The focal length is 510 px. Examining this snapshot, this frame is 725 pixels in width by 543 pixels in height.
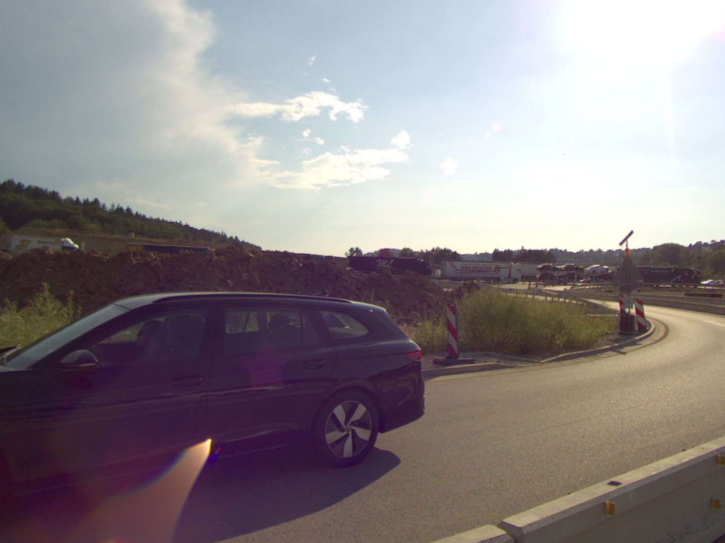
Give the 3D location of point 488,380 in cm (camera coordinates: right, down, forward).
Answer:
(211, 175, 852)

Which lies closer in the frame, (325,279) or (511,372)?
(511,372)

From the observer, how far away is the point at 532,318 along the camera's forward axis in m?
13.0

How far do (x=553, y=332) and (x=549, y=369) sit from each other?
3.57 meters

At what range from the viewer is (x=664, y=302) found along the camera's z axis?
4001 centimetres

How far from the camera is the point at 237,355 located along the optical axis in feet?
13.1

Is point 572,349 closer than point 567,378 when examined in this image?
No

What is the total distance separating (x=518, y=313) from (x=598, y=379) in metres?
4.64

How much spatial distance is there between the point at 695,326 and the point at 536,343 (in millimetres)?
11083

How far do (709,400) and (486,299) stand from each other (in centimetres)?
644

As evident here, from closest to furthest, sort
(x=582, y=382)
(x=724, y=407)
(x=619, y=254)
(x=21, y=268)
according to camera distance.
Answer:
(x=724, y=407) < (x=582, y=382) < (x=21, y=268) < (x=619, y=254)

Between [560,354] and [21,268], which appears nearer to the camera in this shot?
[560,354]

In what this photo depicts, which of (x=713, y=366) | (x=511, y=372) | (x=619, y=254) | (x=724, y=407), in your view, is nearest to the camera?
(x=724, y=407)

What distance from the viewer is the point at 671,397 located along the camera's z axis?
292 inches

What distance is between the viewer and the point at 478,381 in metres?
8.46

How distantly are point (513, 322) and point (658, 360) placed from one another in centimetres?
325

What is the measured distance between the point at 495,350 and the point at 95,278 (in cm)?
1252

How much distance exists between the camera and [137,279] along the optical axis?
1661 cm

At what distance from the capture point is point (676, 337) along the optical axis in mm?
16616

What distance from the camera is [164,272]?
17.2 metres

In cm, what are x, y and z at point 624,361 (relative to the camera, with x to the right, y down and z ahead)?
(562, 187, 1105)

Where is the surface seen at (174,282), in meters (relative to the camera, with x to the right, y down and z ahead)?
(-6.35, 0.37, 17.07)

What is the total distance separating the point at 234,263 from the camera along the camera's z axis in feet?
61.0
